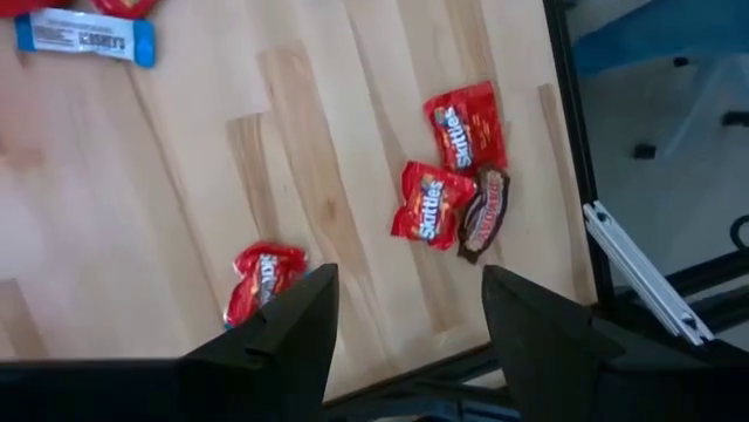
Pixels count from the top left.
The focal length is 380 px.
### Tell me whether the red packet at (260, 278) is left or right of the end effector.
Left.

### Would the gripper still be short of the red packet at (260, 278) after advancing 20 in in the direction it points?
No.

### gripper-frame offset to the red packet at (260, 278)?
Left: 4.3 in, down: 4.1 in, forward: 7.3 in.

